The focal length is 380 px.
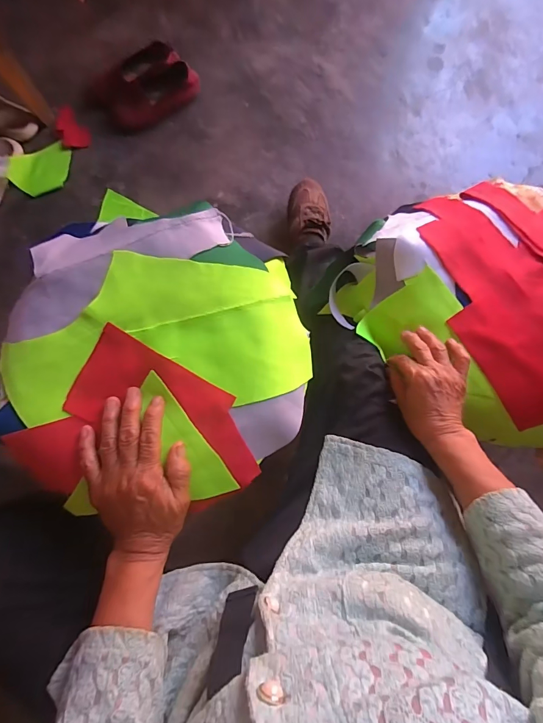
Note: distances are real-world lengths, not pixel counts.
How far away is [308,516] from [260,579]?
3.74 inches

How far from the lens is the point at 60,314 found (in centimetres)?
39.8

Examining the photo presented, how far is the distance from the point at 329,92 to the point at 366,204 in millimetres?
291

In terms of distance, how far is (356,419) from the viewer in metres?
0.50

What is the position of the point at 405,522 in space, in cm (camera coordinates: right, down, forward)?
(14.5, 17.5, 41.6)

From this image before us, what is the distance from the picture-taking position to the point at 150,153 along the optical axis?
861mm

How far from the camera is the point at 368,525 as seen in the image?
0.41 meters

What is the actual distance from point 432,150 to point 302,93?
0.34 m

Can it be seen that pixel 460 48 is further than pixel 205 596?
Yes

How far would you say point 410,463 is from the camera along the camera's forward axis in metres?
0.45

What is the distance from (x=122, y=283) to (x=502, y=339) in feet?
1.54

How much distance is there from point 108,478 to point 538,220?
2.081ft

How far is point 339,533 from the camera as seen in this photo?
408 millimetres

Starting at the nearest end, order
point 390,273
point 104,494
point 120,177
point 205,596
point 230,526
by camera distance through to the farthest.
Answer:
point 104,494, point 205,596, point 390,273, point 230,526, point 120,177

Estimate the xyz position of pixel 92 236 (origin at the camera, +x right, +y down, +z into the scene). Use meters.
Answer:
(-0.199, -0.140, 0.426)

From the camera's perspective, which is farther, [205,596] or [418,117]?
[418,117]

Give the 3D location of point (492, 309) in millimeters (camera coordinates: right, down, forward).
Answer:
(288, -67, 500)

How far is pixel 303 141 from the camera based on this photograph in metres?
0.92

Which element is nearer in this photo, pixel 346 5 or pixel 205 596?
pixel 205 596

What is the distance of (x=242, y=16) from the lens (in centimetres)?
94.8

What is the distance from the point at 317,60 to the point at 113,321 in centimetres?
93.1

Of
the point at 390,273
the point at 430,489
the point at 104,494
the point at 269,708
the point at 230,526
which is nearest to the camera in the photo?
the point at 269,708

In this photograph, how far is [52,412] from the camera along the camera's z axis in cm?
38.9
